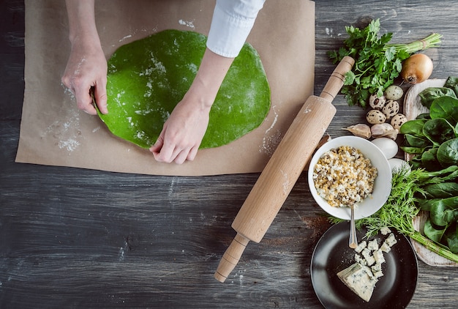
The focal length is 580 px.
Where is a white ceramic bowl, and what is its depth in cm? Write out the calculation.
Pixel: (378, 183)
Edge pixels: (342, 136), (369, 215)
Span in the image = √((369 − 342)² + (215 − 136)²) = 83 px
Physical span ≈ 14.2 cm
Depth = focal length × physical span / span in the image = 580 × 14.2 / 83 = 99.2 cm
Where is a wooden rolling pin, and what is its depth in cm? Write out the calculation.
Pixel: (282, 170)
Edge pixels: (219, 280), (350, 58)
Span in the image = √((350 − 219)² + (280 − 58)²) = 258 px
Physical span ≈ 43.4 cm
Depth = focal length × physical span / span in the image = 580 × 43.4 / 258 = 97.6 cm
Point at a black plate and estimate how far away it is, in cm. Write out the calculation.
Pixel: (344, 258)
Edge pixels: (311, 263), (416, 280)
Span in the image = √((416 − 311)² + (280 − 263)²) = 106 px
Physical span ≈ 18.5 cm
Depth = focal length × physical span / span in the image = 580 × 18.5 / 106 = 101.2 cm
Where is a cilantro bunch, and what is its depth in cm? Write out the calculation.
Pixel: (374, 60)
Edge pixels: (342, 88), (436, 34)
Span in the image = √((436 − 342)² + (88 − 34)²) = 108 px
Physical span ≈ 19.0 cm
Depth = focal length × physical span / span in the image = 580 × 19.0 / 108 = 102.0 cm
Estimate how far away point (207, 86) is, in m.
0.93
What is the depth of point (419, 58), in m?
1.02
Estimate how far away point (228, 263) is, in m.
0.98
